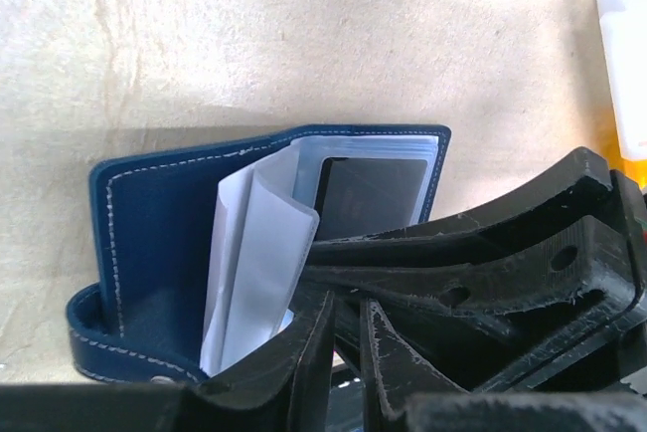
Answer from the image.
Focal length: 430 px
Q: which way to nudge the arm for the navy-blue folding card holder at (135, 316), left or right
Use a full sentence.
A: The navy-blue folding card holder is positioned to the gripper's left.
